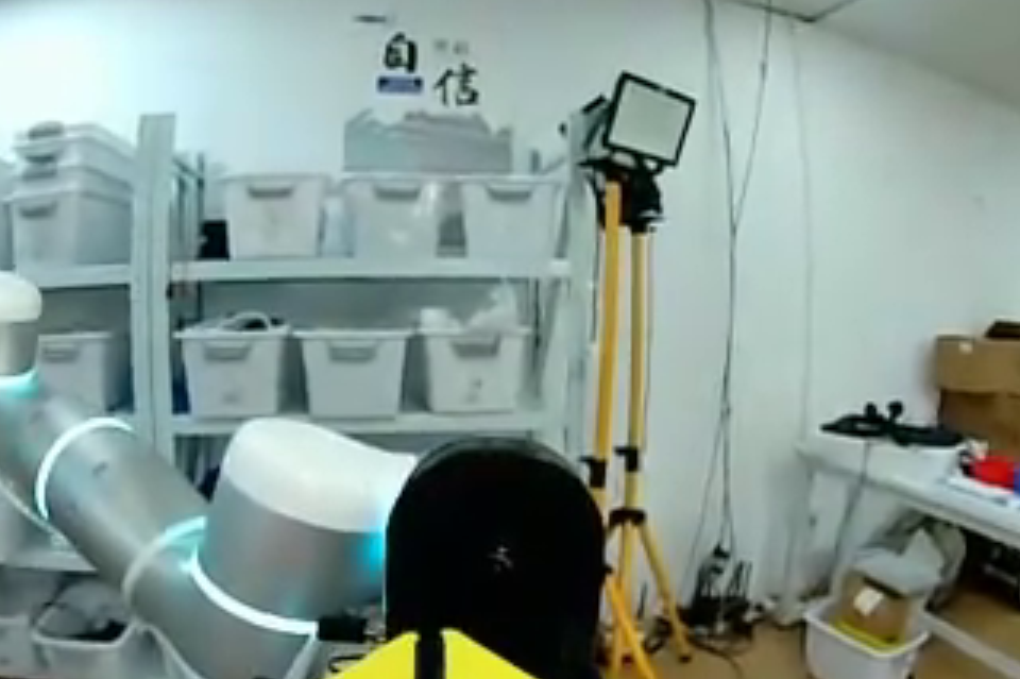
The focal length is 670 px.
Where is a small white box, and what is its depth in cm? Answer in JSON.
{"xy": [352, 368], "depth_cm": 170.9}
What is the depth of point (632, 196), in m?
1.82
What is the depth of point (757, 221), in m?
2.44
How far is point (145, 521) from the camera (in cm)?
39.3
